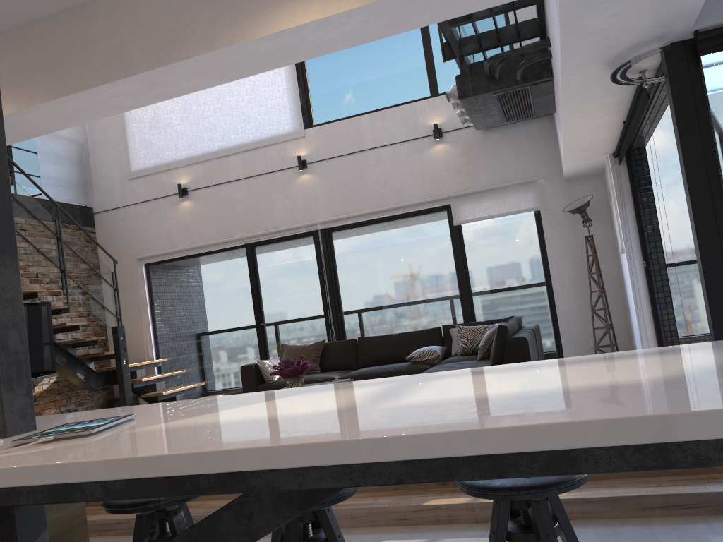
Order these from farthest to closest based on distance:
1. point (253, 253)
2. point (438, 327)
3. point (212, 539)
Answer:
point (253, 253), point (438, 327), point (212, 539)

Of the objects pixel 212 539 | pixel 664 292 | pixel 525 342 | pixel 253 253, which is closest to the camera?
pixel 212 539

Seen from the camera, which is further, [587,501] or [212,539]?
[587,501]

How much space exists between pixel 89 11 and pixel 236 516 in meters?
2.84

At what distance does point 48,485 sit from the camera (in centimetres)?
107

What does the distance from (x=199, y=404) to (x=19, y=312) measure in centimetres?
53

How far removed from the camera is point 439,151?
7192 millimetres

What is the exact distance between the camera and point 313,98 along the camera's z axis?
777 cm

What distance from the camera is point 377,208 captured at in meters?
7.41

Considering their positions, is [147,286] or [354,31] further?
[147,286]

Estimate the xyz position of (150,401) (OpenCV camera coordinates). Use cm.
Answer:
(-262, 151, 779)

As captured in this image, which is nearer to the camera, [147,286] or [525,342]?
[525,342]

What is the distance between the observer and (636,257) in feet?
18.4

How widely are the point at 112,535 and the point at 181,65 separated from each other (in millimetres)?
2750

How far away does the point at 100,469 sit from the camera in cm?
102

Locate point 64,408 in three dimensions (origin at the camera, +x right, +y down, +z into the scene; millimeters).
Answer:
(-3644, 1567, 7684)

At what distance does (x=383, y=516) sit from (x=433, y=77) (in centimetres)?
544

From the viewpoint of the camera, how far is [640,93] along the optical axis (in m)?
3.82

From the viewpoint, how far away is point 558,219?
6770mm

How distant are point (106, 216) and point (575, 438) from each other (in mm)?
8768

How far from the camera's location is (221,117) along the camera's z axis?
8.08m

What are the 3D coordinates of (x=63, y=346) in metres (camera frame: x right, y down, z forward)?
(-3.39, 0.75, 7.12)

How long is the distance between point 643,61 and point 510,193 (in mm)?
3532
